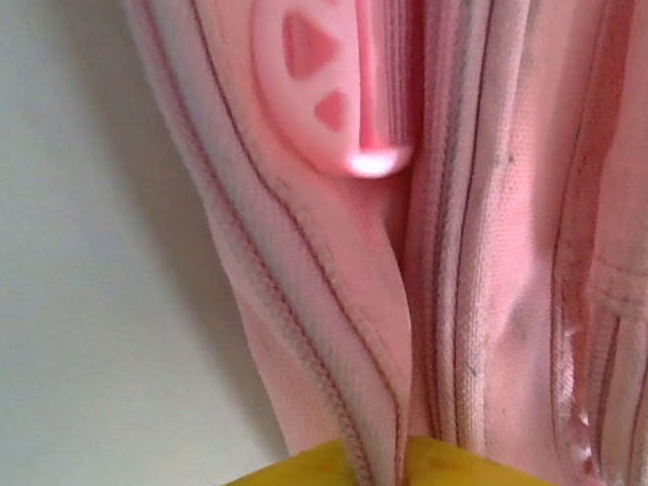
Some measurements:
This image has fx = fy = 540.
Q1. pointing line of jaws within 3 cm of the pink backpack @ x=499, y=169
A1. no

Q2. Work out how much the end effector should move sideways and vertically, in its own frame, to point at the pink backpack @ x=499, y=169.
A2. Right 1.9 cm and up 4.6 cm.

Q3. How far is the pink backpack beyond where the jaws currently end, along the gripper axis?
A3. 1.9 cm.

